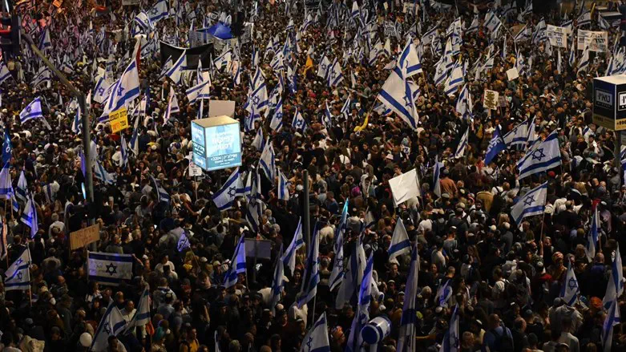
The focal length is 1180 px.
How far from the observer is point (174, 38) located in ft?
145

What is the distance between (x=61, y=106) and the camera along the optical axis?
31953 mm

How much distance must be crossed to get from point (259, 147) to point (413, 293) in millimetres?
12605

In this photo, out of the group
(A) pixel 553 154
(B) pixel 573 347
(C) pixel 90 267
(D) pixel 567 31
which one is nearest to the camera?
(B) pixel 573 347

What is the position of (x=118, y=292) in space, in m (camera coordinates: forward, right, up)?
(15.65, -2.57, -1.54)

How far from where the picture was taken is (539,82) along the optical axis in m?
31.7

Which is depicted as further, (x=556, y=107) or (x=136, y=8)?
(x=136, y=8)

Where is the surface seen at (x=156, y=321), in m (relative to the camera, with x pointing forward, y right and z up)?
(15.23, -2.01, -1.88)

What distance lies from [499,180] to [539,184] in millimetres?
2451

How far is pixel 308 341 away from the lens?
13195mm

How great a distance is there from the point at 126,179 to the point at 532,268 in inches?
373

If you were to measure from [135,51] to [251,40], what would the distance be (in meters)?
15.7

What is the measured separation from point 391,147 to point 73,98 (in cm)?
1094

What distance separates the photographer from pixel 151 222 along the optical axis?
19.4 metres

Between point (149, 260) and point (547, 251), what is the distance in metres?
5.84

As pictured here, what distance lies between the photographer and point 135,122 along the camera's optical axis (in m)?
26.6

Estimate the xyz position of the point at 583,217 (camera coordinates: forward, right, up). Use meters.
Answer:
(18.52, 4.24, -0.65)

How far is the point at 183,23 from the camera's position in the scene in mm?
48031

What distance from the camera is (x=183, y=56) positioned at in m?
31.8

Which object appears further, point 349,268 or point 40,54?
point 40,54

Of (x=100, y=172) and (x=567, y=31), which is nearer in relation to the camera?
(x=100, y=172)

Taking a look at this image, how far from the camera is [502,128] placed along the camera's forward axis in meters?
25.9

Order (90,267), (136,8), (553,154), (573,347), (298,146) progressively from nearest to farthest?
(573,347)
(90,267)
(553,154)
(298,146)
(136,8)
